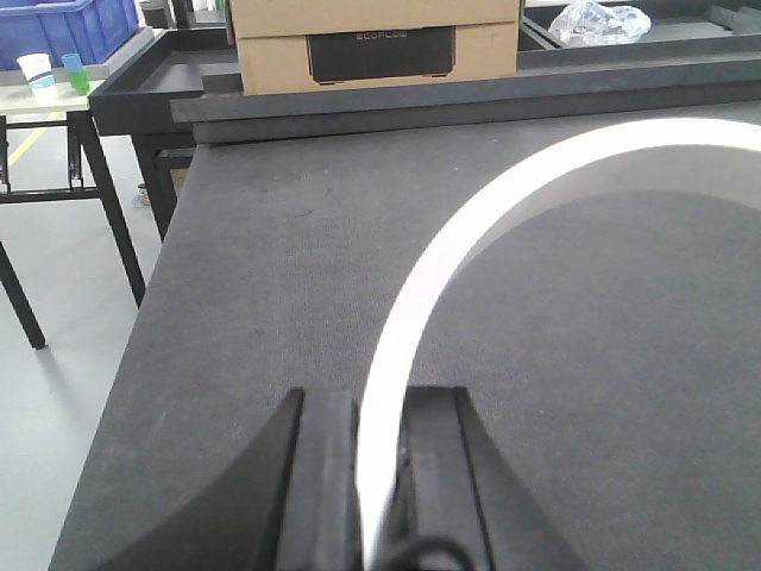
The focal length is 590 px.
<question>I need the length of the cardboard box located at <287, 64>. Answer in cm. Roughly is fine.</question>
<answer>45</answer>
<question>Depth reading at the cardboard box located at <287, 64>? Answer in cm. Roughly is fine.</question>
<answer>95</answer>
<question>If I'm looking through this camera, how far away is the white curved PVC pipe? Answer in cm. Roughly is fine.</question>
<answer>12</answer>
<question>For the log: distance between the cardboard box located at <287, 64> and the white curved PVC pipe located at <511, 199>? Answer in cm. Roughly is fine.</question>
<answer>89</answer>
